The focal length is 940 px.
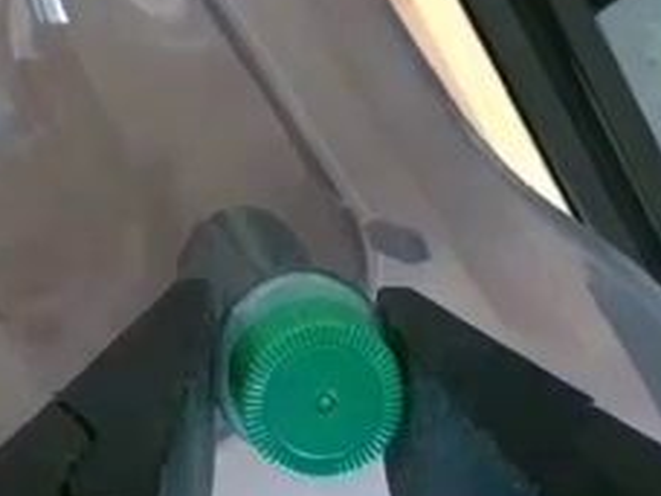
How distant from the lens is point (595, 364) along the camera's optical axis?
175 mm

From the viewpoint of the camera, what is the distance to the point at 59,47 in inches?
5.96

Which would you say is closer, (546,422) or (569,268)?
(546,422)

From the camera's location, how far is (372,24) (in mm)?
165

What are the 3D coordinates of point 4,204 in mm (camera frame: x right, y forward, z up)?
(-55, 153, 7)

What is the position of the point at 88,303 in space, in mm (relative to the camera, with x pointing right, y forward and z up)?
(-42, 159, -9)

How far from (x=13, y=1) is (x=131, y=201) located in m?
0.039

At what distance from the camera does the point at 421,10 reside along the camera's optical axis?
0.546ft

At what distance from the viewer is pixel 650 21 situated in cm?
107.3

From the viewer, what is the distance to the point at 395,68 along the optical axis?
0.167 metres

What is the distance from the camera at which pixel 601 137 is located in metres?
0.179

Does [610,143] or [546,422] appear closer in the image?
[546,422]

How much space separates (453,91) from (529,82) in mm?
14

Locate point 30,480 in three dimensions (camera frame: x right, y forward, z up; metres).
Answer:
(-0.020, 0.062, -0.016)

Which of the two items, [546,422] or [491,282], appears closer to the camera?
[546,422]

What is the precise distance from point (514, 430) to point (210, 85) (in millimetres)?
100

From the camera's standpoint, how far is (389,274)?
0.170m

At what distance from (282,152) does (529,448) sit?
0.100 meters

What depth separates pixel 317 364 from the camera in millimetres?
91
